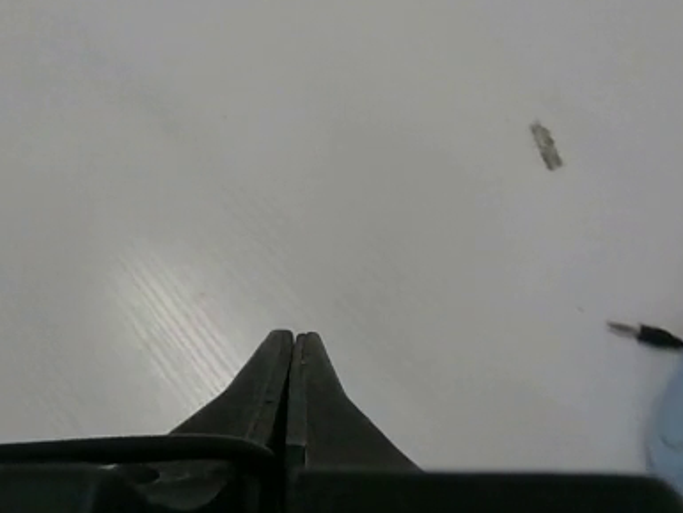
> From this vantage point, how far off is pixel (373, 206)? Give it in cm. Round it.
37 cm
> So how far away from us is pixel (82, 173) in this picture? Give it in cm. Round it.
38 cm
> Note to self: check how much farther pixel (227, 276) is from the camera than pixel (36, 508). Give it in cm. Round it.
32 cm
> How far does pixel (192, 91) lie from the point of view of this shot? Give it in cm. Round it.
40 cm
> is pixel (281, 228) behind pixel (188, 23) depth-wise
Yes or no?
No
> Calculate the distance from pixel (82, 173) to pixel (36, 508). Give it in cm. Round it.
38 cm
> How far apart are pixel (373, 206) and pixel (188, 23) in real space, point to point? Give it in cm. Round it.
17 cm
